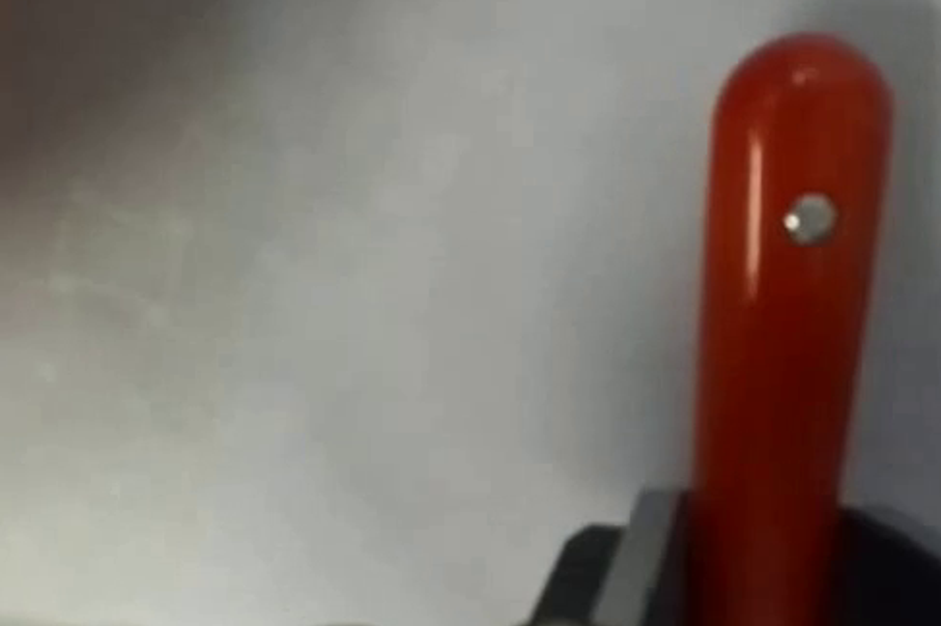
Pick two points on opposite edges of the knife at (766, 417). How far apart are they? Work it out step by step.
True size ≈ 1.7 cm
Opposite edges: (695, 408), (851, 428)
Size in the image = √((851 − 695)² + (428 − 408)²) = 157 px
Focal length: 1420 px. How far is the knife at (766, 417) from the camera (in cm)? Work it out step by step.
Distance = focal length × true size ÷ size in the image = 1420 × 1.7 ÷ 157 = 15.4 cm
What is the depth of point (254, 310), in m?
0.174
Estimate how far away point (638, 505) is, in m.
0.162
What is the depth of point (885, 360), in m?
0.167
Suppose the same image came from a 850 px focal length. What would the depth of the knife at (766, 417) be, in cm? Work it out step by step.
Distance = focal length × true size ÷ size in the image = 850 × 1.7 ÷ 157 = 9.2 cm
